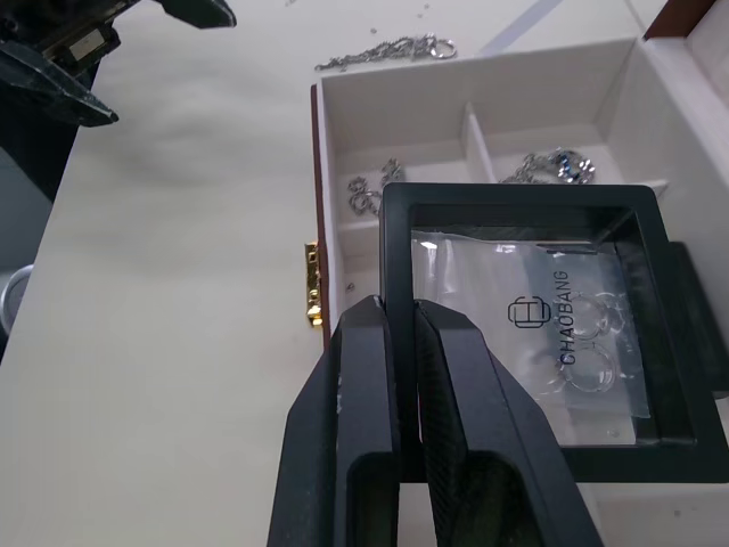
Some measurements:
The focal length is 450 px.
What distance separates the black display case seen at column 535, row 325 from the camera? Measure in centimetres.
10.7 centimetres
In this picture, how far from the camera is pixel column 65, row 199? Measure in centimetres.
27.6 centimetres
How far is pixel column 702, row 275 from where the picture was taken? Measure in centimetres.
18.8 centimetres
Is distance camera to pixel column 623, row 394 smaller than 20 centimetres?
yes
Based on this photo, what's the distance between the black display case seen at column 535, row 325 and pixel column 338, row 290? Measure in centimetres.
8.7 centimetres
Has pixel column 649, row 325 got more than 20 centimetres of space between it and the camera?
no
